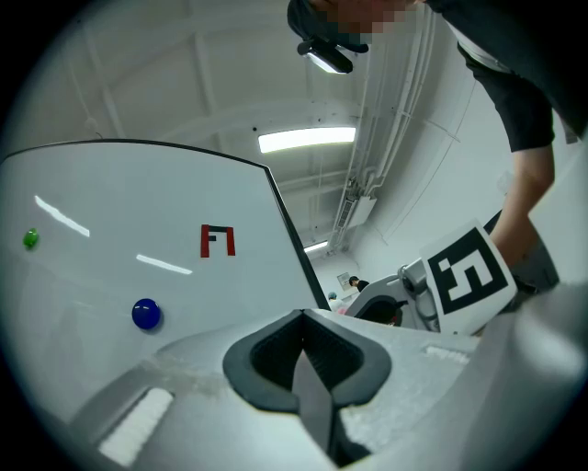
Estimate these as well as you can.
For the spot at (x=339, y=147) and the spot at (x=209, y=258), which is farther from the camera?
spot at (x=339, y=147)
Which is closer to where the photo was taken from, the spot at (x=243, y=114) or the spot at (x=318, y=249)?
spot at (x=243, y=114)
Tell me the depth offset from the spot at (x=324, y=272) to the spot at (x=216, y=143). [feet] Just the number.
-8.9
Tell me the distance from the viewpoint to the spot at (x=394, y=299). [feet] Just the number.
0.4
